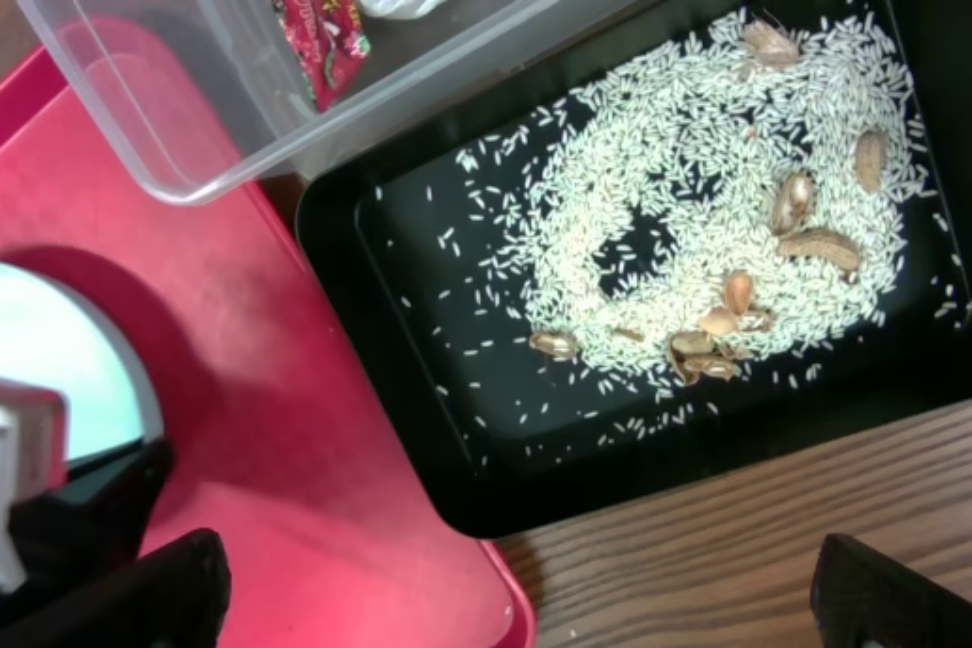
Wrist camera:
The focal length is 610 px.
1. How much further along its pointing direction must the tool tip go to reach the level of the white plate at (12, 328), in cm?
Still 24.3 cm.
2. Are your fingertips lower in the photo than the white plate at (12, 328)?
Yes.
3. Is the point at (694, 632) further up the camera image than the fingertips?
No.
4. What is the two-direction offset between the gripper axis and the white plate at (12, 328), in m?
Shift 0.292 m left and 0.068 m down.
